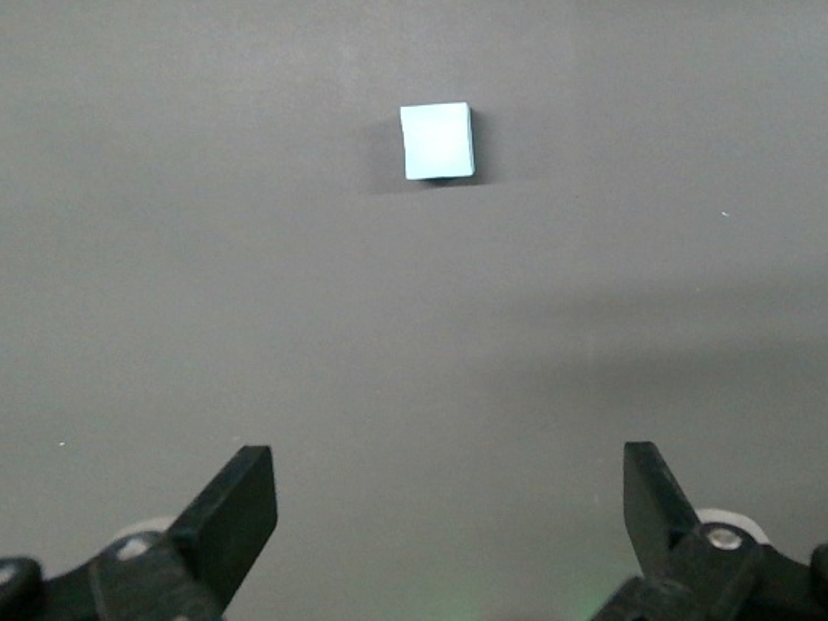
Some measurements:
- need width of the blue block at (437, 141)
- 6.2 centimetres.
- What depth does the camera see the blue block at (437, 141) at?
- 51.8 centimetres.
